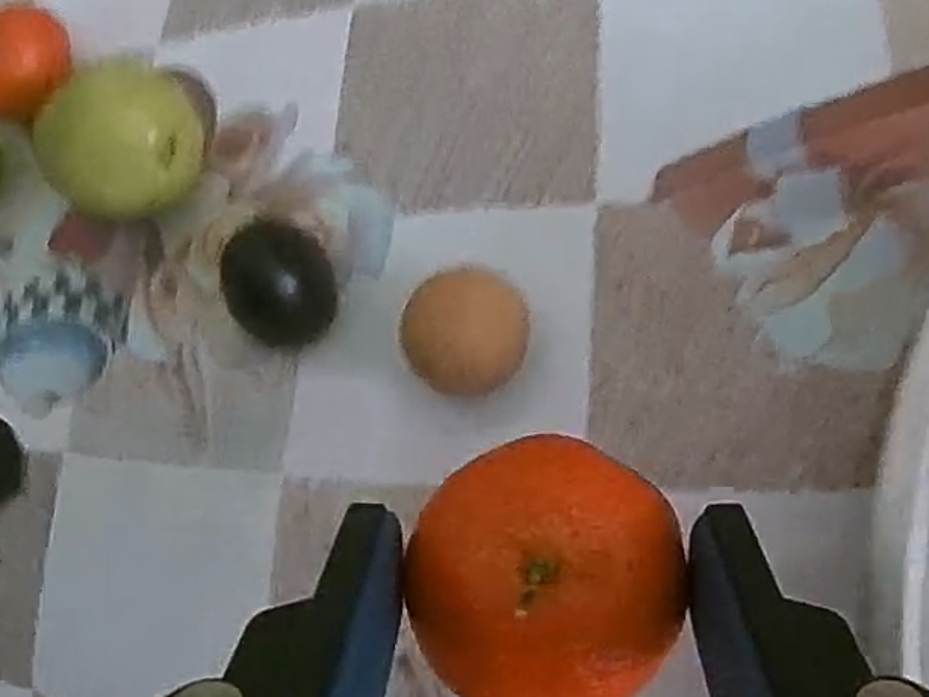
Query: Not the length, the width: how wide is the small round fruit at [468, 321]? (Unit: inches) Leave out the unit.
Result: 1
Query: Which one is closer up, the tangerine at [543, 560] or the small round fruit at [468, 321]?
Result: tangerine
